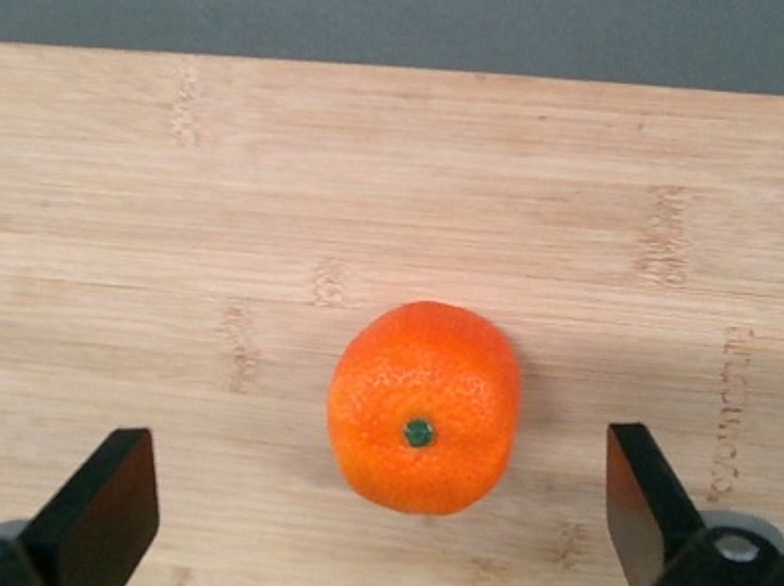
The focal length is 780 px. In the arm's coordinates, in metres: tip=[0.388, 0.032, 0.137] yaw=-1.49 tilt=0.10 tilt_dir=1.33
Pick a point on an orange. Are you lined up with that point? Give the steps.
Orange: pixel (423, 389)
Spot straight below the gripper: (424, 367)
Error right in the picture ~ 0.000 m
Error up in the picture ~ -0.006 m
Picture right, in the arm's axes = (cos(yaw), sin(yaw)) = (cos(-1.49), sin(-1.49)) = (0.081, -0.997)
Picture up, in the arm's axes = (-sin(yaw), cos(yaw)) = (0.997, 0.081)
Move = error right * picture right + error up * picture up = 0.000 * (0.081, -0.997) + (-0.006) * (0.997, 0.081) = (-0.006, 0.000) m
Target = tip + move = (0.388, 0.032) + (-0.006, 0.000) = (0.382, 0.032) m
Distance to move = sqrt((-0.006)**2 + 0.000**2) = 0.006 m
Lined up (within 0.02 m)? 0.006 < 0.02, so yes
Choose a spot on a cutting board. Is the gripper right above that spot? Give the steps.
Cutting board: pixel (190, 224)
Spot straight below the gripper: (424, 367)
Error right in the picture ~ -0.096 m
Error up in the picture ~ 0.041 m
Picture right, in the arm's axes = (cos(yaw), sin(yaw)) = (cos(-1.49), sin(-1.49)) = (0.081, -0.997)
Picture up, in the arm's axes = (-sin(yaw), cos(yaw)) = (0.997, 0.081)
Move = error right * picture right + error up * picture up = -0.096 * (0.081, -0.997) + 0.041 * (0.997, 0.081) = (0.033, 0.099) m
Target = tip + move = (0.388, 0.032) + (0.033, 0.099) = (0.421, 0.131) m
Distance to move = sqrt(0.033**2 + 0.099**2) = 0.104 m
Lined up (within 0.02 m)? 0.104 >= 0.02, so no
